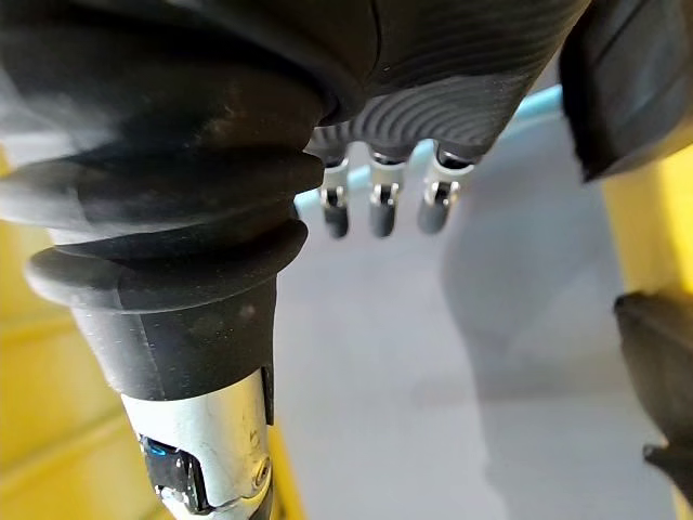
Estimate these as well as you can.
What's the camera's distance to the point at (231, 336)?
7 cm.
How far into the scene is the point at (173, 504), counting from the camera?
9 cm.
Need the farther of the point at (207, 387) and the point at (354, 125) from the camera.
The point at (354, 125).
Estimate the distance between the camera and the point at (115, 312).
6 cm.
